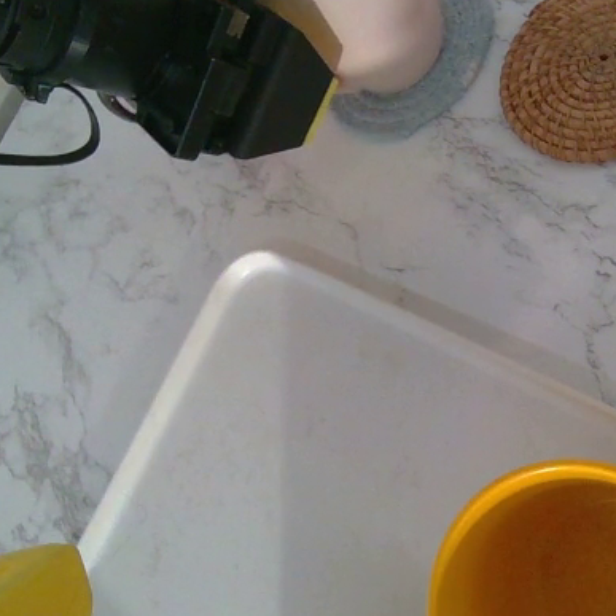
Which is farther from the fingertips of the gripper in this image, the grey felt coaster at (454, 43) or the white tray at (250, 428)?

grey felt coaster

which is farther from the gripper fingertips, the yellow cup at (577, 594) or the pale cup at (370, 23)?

pale cup

